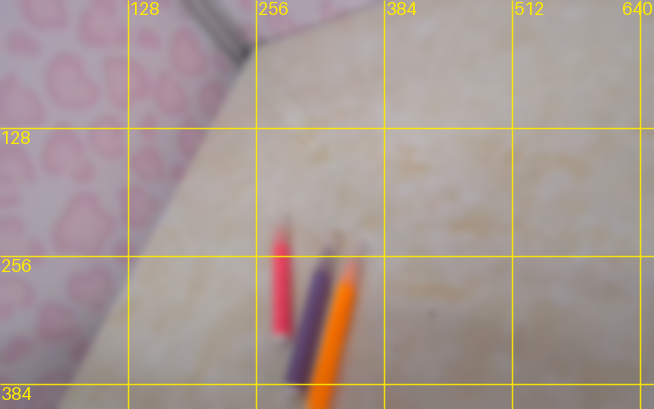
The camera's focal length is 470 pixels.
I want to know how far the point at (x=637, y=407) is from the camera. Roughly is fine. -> It's 9 in away.
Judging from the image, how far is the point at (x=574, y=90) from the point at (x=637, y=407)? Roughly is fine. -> That's roughly 9 in.
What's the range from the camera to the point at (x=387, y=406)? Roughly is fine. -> Maybe 12 in.
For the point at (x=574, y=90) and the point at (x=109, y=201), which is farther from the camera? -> I'd go with the point at (x=109, y=201).
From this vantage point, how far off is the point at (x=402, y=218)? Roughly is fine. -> Somewhere near 15 in.
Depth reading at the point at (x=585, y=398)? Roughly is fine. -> Estimated at 10 in.
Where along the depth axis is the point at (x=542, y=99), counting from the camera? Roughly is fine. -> 15 in, roughly.
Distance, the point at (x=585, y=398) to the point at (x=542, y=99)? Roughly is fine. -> Roughly 8 in.
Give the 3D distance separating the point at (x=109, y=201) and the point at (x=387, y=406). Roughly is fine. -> Around 21 in, point to point.
